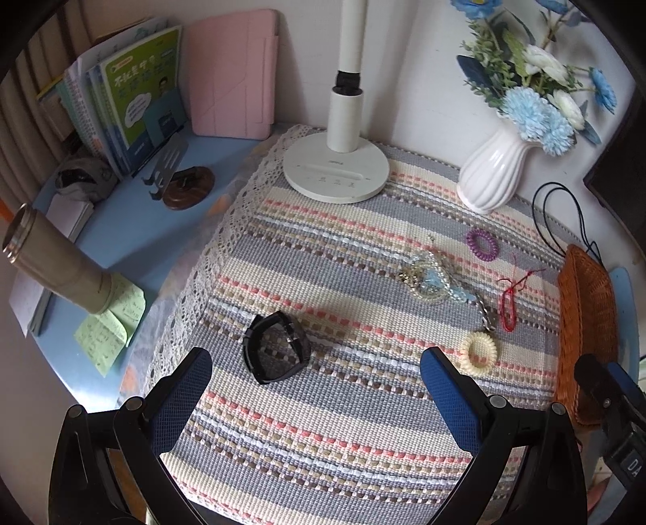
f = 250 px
Which is more close to camera, the pink case seen at (x=234, y=81) or the green note seen at (x=108, y=323)? The green note
Which is the closer of the two, the black watch seen at (x=277, y=352) or pixel (x=150, y=151)? The black watch seen at (x=277, y=352)
Tell me which of the white desk lamp seen at (x=339, y=161) and the metal clasp seen at (x=430, y=279) sits nearer to the lens. The metal clasp
Of pixel (x=124, y=225) and pixel (x=451, y=418), is the latter farther from the camera? No
Looking at this photo, what's the depth of pixel (x=122, y=304)? 26.0 cm
